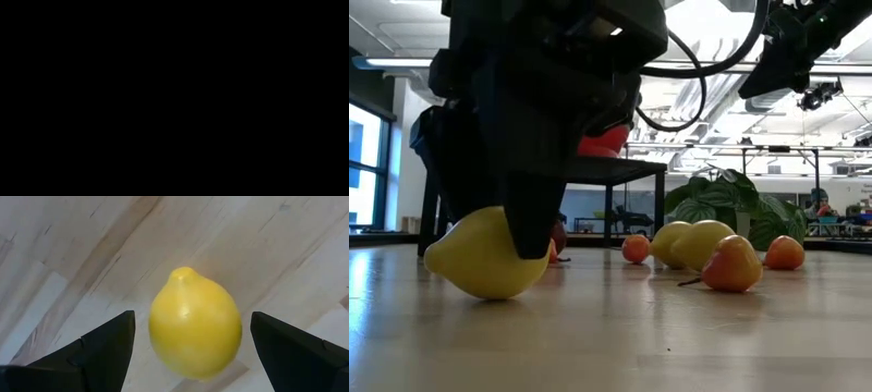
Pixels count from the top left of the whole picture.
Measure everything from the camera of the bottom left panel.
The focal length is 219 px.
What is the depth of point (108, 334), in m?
0.078
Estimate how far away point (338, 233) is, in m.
0.118
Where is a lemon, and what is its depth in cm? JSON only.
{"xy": [195, 330], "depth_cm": 8.7}
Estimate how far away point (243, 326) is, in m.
0.135
